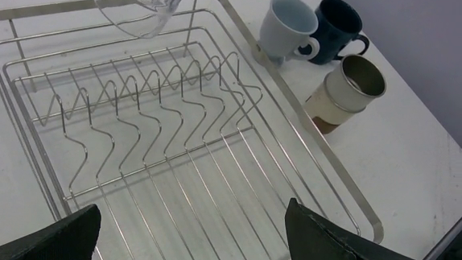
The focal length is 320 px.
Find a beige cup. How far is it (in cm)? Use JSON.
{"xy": [339, 88], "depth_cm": 45.4}
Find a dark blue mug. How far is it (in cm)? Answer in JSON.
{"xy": [339, 28], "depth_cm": 59.3}
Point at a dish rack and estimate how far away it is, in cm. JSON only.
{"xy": [191, 143], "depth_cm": 45.4}
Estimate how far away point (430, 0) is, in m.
0.632
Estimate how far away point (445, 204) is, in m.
0.568
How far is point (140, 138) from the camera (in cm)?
43.2
